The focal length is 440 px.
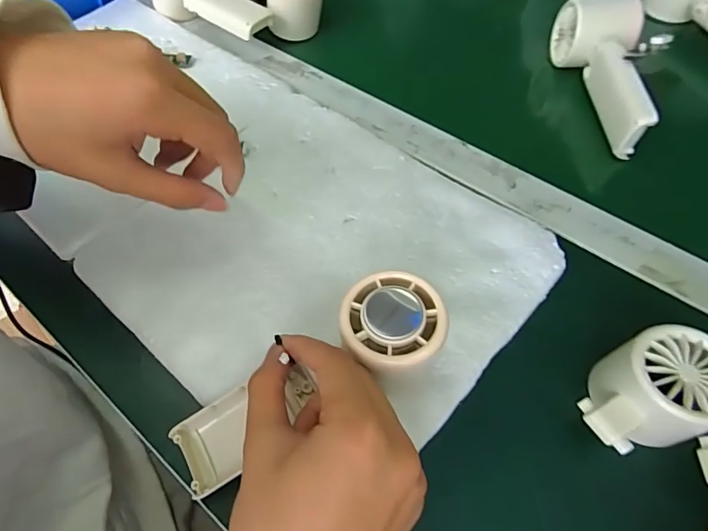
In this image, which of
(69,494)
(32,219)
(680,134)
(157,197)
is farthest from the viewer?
(680,134)

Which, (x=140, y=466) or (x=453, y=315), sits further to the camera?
(x=140, y=466)

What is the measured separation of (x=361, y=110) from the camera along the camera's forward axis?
42.0cm

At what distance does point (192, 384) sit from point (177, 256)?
0.099 m

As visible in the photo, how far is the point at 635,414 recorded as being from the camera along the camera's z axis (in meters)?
0.244

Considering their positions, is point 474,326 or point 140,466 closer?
point 474,326

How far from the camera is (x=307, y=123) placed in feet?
1.290

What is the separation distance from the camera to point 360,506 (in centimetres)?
16.9

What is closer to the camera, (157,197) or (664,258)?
(157,197)

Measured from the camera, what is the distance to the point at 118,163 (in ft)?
0.731

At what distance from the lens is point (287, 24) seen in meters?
0.464

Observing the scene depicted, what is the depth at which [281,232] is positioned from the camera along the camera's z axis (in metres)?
0.325

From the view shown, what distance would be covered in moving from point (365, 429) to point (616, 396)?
158 millimetres

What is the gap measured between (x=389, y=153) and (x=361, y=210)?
64mm

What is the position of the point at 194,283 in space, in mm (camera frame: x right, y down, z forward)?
(-112, 12, 297)

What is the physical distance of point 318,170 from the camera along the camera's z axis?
1.178 ft

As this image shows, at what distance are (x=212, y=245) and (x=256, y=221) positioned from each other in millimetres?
37

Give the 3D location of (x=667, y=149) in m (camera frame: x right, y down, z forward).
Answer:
(0.509, -0.186, 0.809)

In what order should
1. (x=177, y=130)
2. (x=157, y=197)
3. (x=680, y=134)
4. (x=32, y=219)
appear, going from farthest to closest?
(x=680, y=134)
(x=32, y=219)
(x=157, y=197)
(x=177, y=130)

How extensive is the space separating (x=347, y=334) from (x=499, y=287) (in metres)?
0.130

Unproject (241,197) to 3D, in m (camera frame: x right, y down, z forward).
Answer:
(-0.089, -0.052, 0.341)

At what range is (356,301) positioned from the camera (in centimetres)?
23.7

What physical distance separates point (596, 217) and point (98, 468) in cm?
41.0
